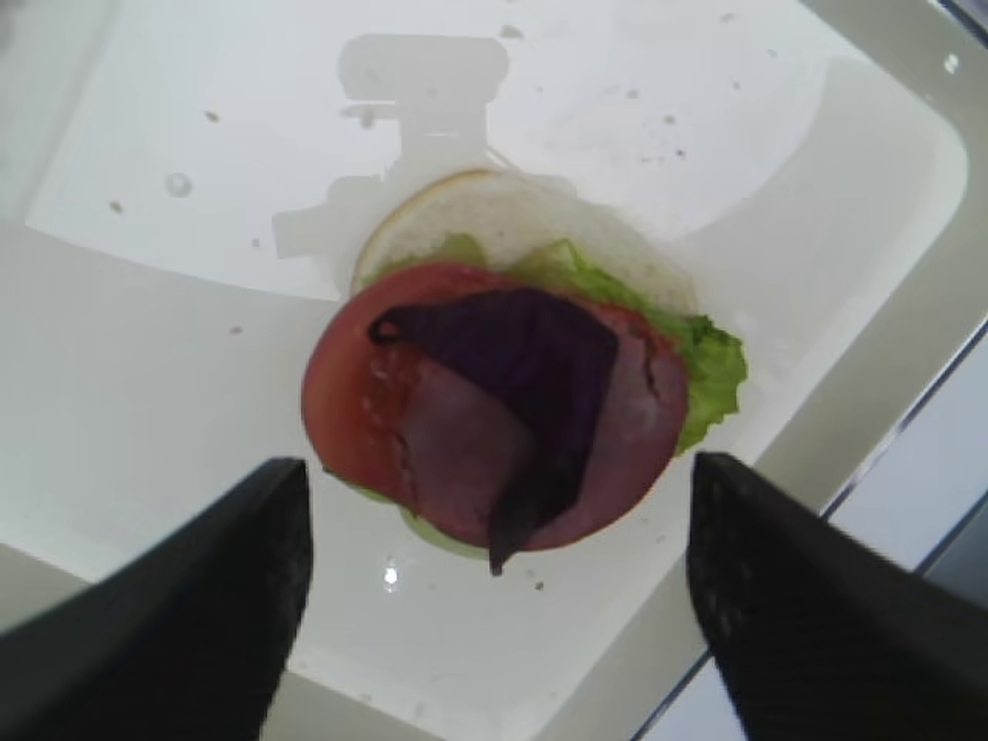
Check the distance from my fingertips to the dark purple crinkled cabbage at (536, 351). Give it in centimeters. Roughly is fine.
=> 4 cm
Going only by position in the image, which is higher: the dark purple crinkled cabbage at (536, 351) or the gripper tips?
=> the dark purple crinkled cabbage at (536, 351)
